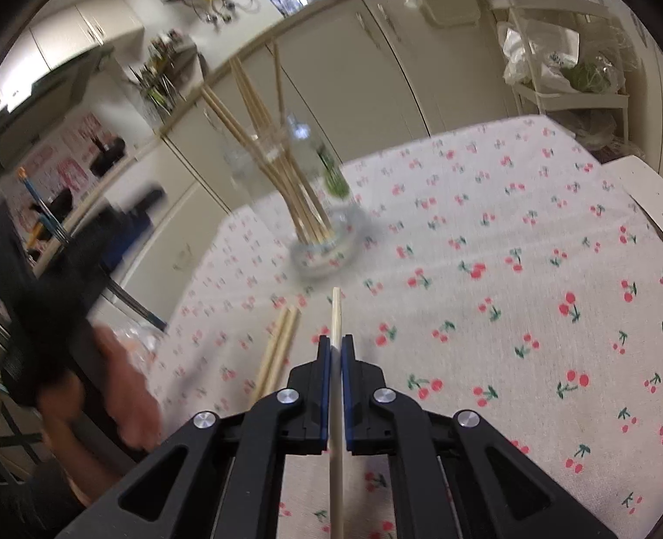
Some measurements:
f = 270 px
Pick the farther one: the surface at (469, 195) or the surface at (191, 225).
A) the surface at (469, 195) B) the surface at (191, 225)
B
Roughly how far is the surface at (441, 413) from the surface at (177, 299) in the actual scene?
A) 28.6 centimetres B) 77.2 centimetres C) 47.0 centimetres D) 126.8 centimetres
D
Estimate depth: the surface at (441, 413).
A) 10.7 centimetres B) 32.0 centimetres C) 15.4 centimetres D) 22.2 centimetres
A
What's the front-to-back distance from the surface at (505, 386) to the surface at (207, 115), relative to the camera?
A) 48.6 centimetres B) 146.8 centimetres C) 84.5 centimetres D) 255.0 centimetres
C
